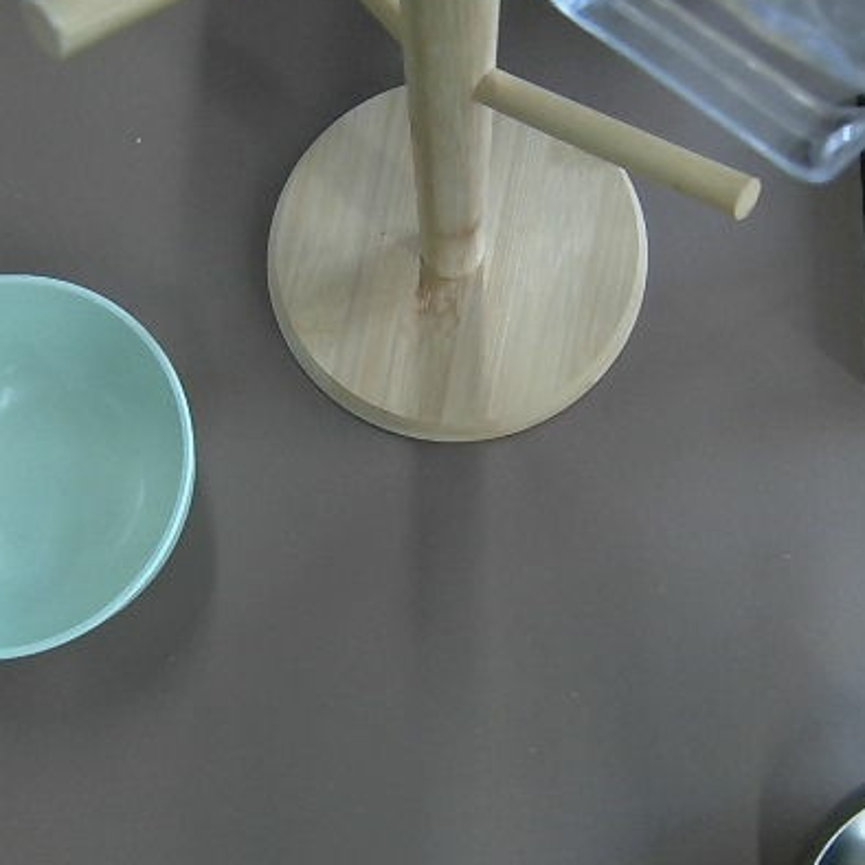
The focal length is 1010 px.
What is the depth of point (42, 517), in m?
0.391
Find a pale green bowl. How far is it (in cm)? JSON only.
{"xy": [3, 457], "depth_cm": 39.3}
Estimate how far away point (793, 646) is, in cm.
37.6
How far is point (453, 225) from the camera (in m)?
0.348
